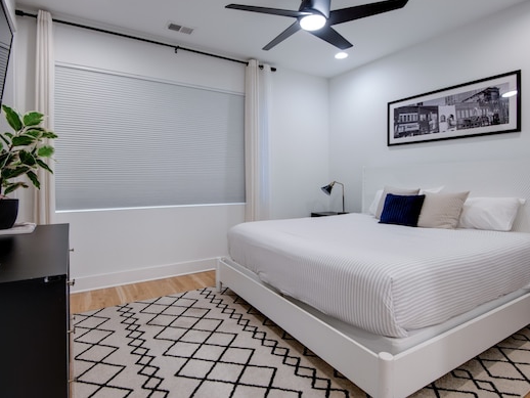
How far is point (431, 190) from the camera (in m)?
3.215
